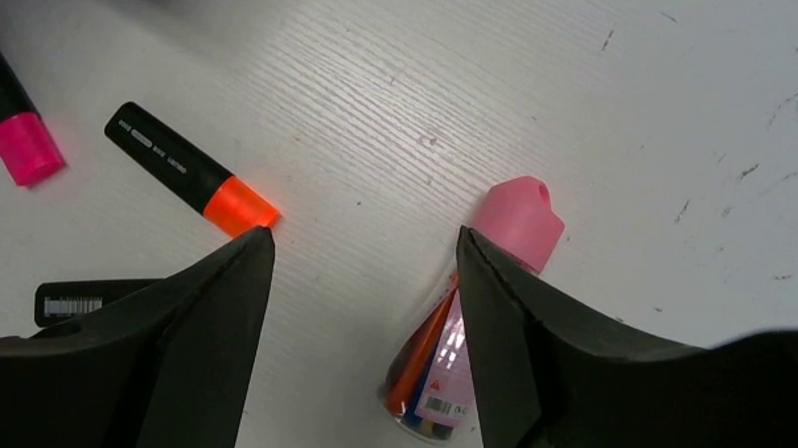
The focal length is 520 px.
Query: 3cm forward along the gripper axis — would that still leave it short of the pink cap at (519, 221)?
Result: yes
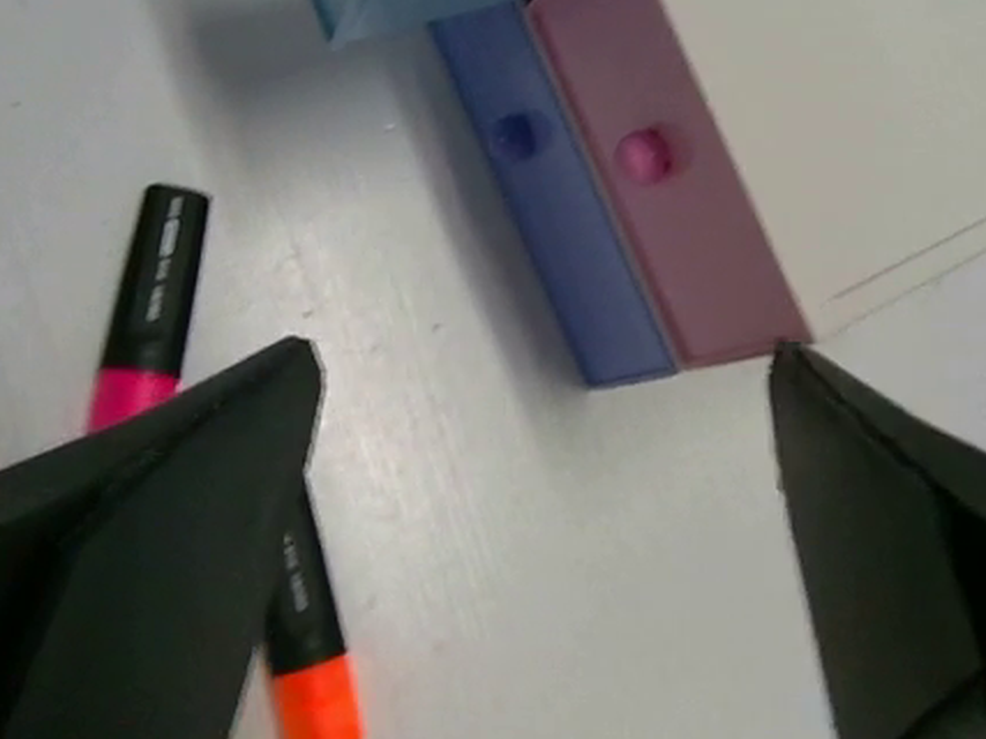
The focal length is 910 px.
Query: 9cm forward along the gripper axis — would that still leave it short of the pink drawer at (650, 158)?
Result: yes
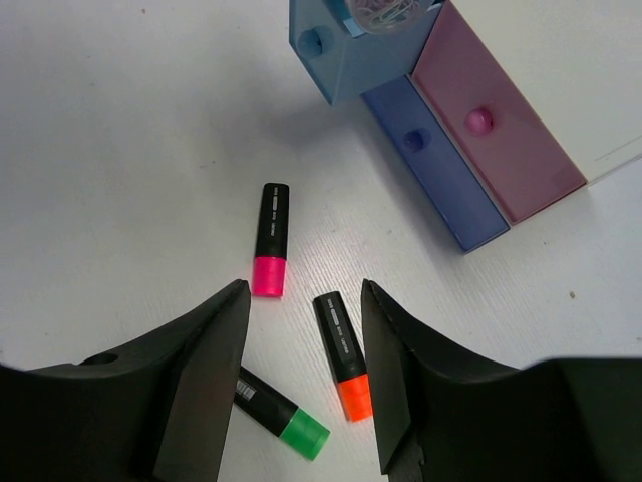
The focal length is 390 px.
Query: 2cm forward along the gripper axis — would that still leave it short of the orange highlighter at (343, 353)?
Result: yes
